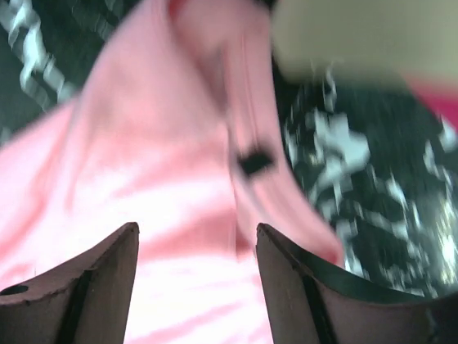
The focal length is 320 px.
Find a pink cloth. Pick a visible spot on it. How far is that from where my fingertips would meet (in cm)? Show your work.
Where the fingertips would meet: pixel (195, 231), depth ≈ 14.9 cm
Pink cloth: pixel (177, 97), depth ≈ 15.6 cm
Ahead = object depth - fingertip depth = 15.6 - 14.9 = 0.7 cm
Right of the fingertips ≈ -0.9 cm
Down from the fingertips ≈ -6.4 cm
Straight-line distance = sqrt(ahead^2 + right^2 + down^2) = sqrt(0.7^2 + (-0.9)^2 + (-6.4)^2) = 6.5 cm
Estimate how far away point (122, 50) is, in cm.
14.8
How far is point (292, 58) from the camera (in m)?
0.15
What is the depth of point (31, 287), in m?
0.08
